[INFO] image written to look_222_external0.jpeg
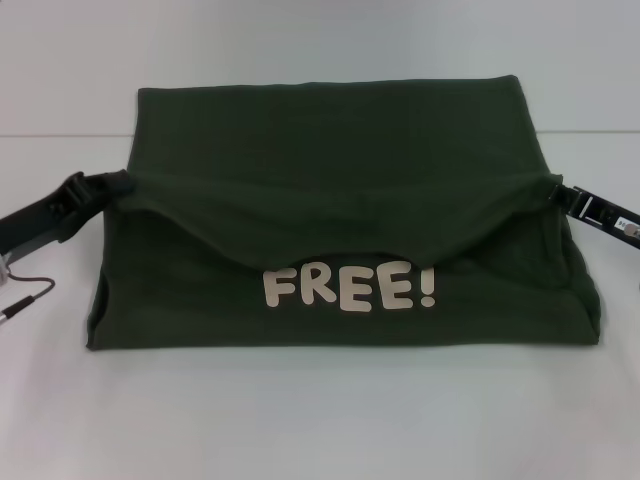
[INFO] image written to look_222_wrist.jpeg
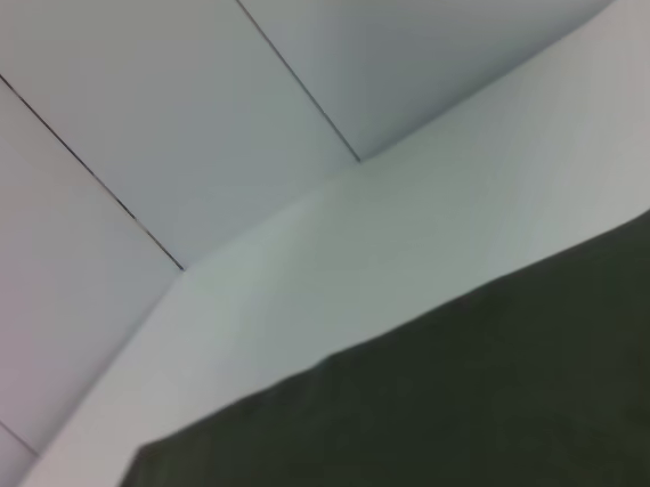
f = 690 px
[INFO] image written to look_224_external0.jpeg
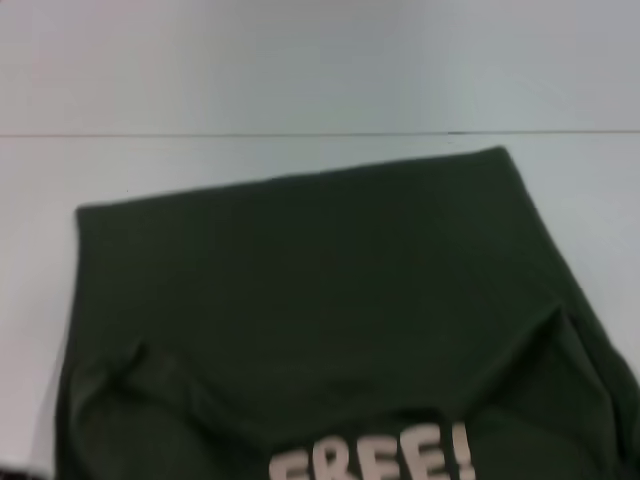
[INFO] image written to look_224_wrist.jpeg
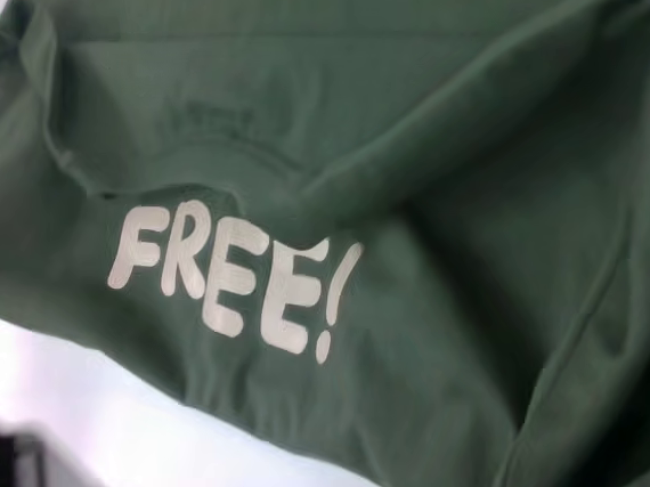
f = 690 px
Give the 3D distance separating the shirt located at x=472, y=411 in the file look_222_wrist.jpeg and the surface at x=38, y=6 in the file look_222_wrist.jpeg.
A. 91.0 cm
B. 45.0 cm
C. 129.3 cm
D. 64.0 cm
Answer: A
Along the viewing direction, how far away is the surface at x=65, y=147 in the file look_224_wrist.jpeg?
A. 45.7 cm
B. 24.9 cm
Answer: A
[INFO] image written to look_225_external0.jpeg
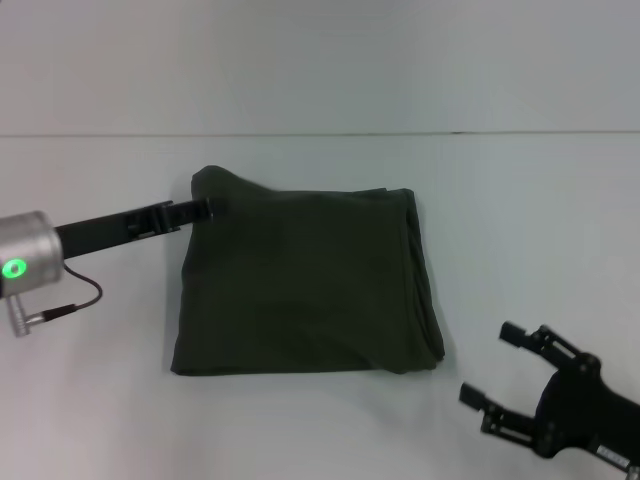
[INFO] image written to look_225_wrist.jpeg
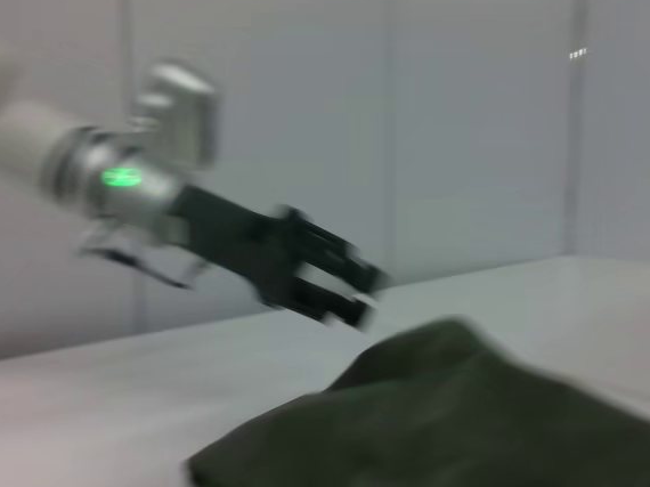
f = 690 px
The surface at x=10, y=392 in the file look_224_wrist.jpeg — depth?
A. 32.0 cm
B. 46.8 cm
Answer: B
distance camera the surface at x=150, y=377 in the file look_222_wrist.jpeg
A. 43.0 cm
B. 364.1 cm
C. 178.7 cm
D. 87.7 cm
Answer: D
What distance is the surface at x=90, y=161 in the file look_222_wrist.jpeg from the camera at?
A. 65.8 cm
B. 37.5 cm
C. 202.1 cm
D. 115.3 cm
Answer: D
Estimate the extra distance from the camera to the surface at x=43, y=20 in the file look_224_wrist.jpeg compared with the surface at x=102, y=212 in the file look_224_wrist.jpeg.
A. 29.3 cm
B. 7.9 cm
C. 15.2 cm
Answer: B
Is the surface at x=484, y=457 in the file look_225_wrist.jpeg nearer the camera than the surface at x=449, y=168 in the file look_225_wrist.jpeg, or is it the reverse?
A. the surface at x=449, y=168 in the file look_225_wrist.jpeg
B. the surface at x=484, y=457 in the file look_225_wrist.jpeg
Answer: B
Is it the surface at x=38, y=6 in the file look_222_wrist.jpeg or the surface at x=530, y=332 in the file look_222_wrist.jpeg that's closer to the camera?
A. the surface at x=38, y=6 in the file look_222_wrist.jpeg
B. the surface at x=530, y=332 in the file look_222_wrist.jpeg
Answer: B
